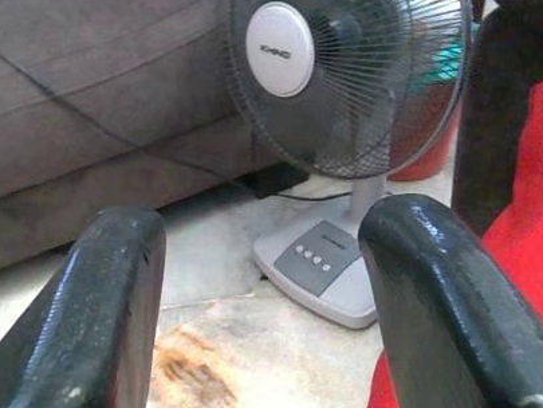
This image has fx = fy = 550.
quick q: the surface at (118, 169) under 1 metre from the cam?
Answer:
yes
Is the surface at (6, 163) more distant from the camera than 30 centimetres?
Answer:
yes
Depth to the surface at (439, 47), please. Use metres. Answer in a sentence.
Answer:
Looking through the camera, the surface at (439, 47) is about 0.548 metres away.
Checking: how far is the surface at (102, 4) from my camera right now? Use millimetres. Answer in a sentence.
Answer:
Looking through the camera, the surface at (102, 4) is about 696 millimetres away.
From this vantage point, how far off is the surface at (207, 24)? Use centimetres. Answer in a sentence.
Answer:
The estimated depth of the surface at (207, 24) from the camera is 74.0 centimetres.
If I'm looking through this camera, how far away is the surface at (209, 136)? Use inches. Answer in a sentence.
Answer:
From the viewpoint of this photo, the surface at (209, 136) is 33.7 inches away.
